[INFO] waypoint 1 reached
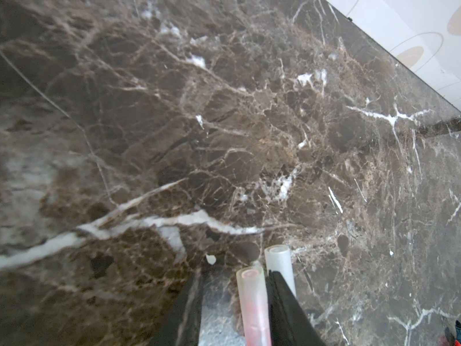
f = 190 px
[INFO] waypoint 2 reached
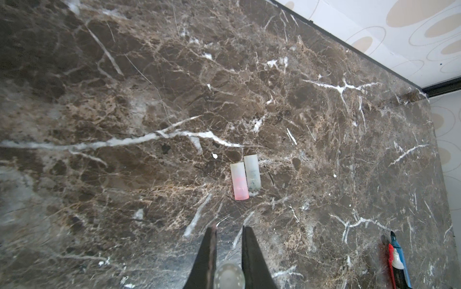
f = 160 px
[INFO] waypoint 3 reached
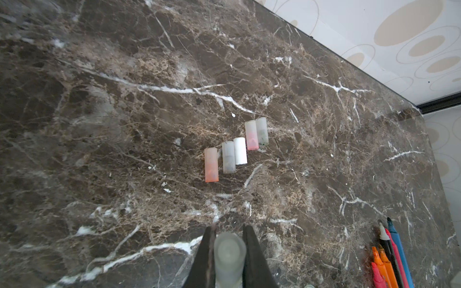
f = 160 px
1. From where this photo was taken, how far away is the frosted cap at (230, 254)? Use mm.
70
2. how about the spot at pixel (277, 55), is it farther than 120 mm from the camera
Yes
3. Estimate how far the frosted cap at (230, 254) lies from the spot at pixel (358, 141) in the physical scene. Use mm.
400
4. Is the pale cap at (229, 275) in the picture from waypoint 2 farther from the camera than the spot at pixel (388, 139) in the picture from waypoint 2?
No
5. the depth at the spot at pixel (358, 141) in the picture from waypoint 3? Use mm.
349
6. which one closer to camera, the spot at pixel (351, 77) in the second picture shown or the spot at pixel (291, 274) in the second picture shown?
spot at pixel (291, 274) in the second picture shown
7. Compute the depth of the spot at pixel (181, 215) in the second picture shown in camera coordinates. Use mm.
150
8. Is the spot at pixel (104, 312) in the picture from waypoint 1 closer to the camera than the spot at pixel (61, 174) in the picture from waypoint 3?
Yes
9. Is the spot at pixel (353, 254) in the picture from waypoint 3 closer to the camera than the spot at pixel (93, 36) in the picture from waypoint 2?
No
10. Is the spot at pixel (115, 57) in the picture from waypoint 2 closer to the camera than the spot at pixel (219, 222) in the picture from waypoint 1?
No
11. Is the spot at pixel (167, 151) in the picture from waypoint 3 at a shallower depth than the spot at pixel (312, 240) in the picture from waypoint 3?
Yes
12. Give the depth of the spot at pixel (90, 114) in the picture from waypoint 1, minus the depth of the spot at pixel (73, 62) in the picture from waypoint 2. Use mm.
-43
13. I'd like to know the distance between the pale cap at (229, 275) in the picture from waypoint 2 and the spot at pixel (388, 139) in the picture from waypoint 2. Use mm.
471
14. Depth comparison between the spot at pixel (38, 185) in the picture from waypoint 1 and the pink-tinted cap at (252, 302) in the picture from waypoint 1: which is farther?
pink-tinted cap at (252, 302) in the picture from waypoint 1
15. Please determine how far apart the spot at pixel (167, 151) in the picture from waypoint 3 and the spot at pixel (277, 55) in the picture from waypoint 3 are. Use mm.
247
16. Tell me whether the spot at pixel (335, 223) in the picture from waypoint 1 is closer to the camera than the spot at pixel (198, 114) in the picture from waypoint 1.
No
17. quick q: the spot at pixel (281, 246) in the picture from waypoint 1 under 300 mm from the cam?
Yes
